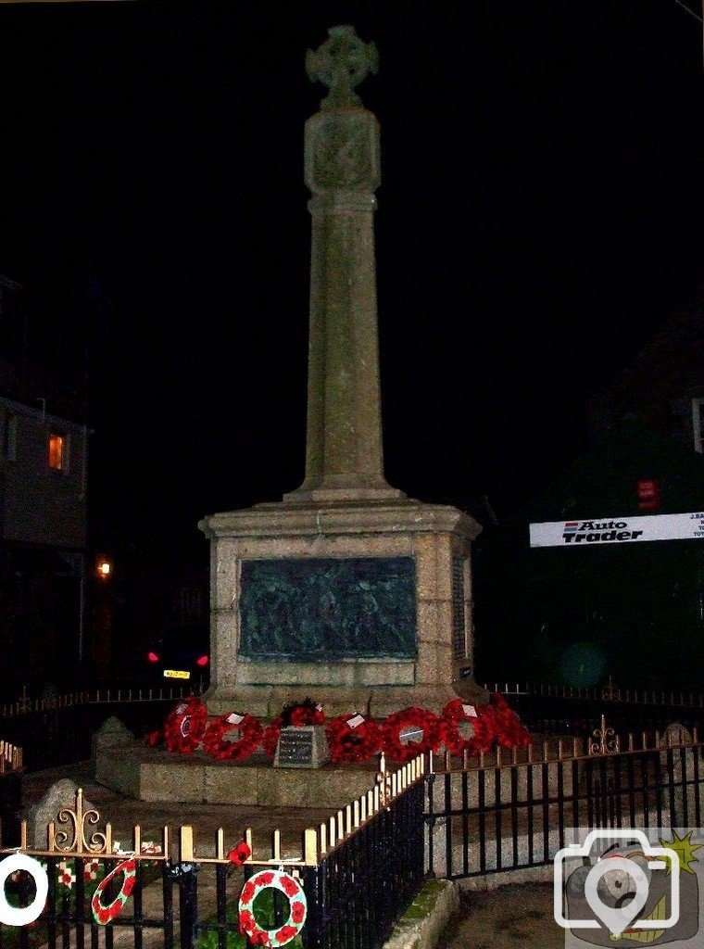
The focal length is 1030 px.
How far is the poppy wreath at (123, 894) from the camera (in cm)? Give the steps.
Edge pixels: (133, 858), (95, 923)
Physical span ~ 36.4 cm
Span in pixels = sqrt((133 - 95)**2 + (923 - 858)**2) = 75 px
Distance = focal length * physical span / span in pixels = 1030 * 36.4 / 75 = 499.9 cm
